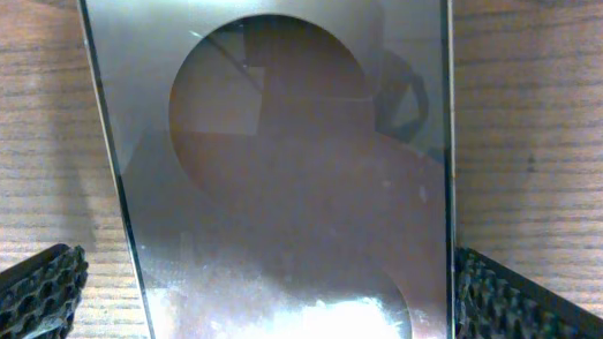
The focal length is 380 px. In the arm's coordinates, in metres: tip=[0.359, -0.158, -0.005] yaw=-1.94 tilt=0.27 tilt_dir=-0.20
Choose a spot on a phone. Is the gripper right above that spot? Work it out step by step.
Phone: at (268, 31)
Going straight down, the gripper lands at: (261, 267)
Gap right in the picture ~ 0.001 m
Gap up in the picture ~ 0.058 m
Picture right, in the arm's axes = (cos(yaw), sin(yaw)) = (cos(-1.94), sin(-1.94)) = (-0.361, -0.933)
Picture up, in the arm's axes = (-sin(yaw), cos(yaw)) = (0.933, -0.361)
Move = gap right * picture right + gap up * picture up = 0.001 * (-0.361, -0.933) + 0.058 * (0.933, -0.361) = (0.054, -0.022) m
Goal = tip + move = (0.359, -0.158) + (0.054, -0.022) = (0.413, -0.180) m
Length of the move = sqrt(0.054**2 + (-0.022)**2) = 0.058 m
Lined up (within 0.02 m)? 0.058 >= 0.02, so no
